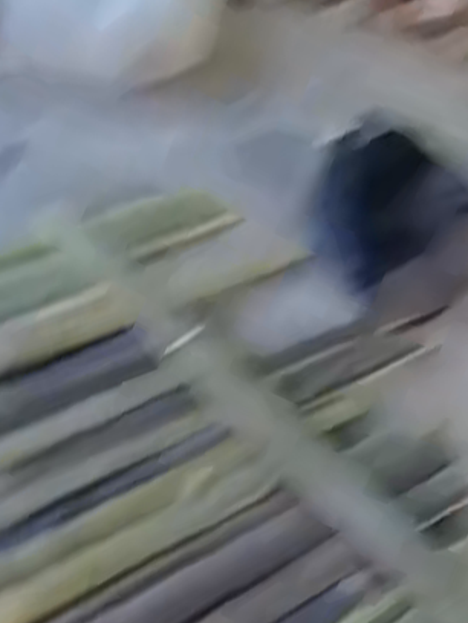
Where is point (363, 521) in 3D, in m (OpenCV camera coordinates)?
(0.097, 0.157, 0.785)

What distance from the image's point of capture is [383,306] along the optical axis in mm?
1038

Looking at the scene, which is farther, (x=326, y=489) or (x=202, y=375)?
(x=202, y=375)

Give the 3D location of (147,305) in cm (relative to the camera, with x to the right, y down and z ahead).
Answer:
(-7.9, -0.5, 95.9)

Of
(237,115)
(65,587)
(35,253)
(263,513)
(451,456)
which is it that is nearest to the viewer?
(65,587)

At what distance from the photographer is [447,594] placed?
2.523 feet

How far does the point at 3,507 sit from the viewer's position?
75.2 cm

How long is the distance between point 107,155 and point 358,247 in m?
0.305

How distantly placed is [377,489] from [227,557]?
0.137 meters

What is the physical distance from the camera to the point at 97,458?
81.4 cm

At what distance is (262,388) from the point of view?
0.898m

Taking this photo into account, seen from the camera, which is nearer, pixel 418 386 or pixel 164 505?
pixel 164 505

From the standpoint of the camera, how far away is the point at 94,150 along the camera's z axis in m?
1.214

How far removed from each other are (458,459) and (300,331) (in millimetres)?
216

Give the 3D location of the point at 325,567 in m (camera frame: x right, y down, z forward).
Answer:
(0.067, 0.186, 0.755)

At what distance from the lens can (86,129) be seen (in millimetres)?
1208

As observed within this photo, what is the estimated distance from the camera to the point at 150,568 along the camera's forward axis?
0.720 m

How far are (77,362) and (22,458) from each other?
0.134 meters

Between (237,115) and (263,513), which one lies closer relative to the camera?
(263,513)

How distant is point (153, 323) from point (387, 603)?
1.136 feet

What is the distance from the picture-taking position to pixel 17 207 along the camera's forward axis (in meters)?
1.197

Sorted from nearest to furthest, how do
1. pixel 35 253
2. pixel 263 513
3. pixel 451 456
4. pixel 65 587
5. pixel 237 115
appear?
1. pixel 65 587
2. pixel 263 513
3. pixel 451 456
4. pixel 35 253
5. pixel 237 115

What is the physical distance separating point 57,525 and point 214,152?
569mm
